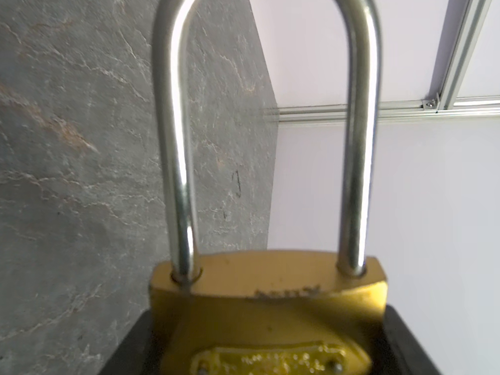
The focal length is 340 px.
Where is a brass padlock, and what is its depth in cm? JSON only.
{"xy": [265, 320], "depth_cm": 7.0}
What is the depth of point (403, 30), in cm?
65.7
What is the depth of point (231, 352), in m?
0.07
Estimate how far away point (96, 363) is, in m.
0.21
